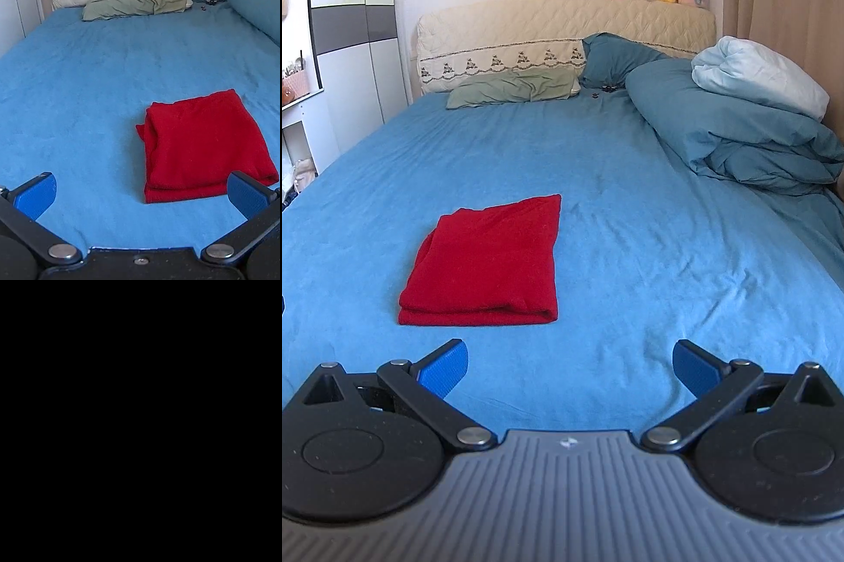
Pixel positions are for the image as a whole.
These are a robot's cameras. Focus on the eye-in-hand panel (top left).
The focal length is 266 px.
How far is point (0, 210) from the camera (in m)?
0.076
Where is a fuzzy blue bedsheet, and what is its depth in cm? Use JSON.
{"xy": [91, 94], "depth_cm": 70.0}
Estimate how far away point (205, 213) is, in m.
0.363
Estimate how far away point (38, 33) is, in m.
1.327
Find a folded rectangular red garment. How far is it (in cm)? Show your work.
Pixel: (203, 144)
Edge pixels: (144, 155), (262, 136)
Span in the image = sqrt((262 - 144)^2 + (155 - 136)^2) = 120 px
Real span: about 21.5 cm
Distance = focal length * real span / span in the image = 266 * 21.5 / 120 = 47.7 cm
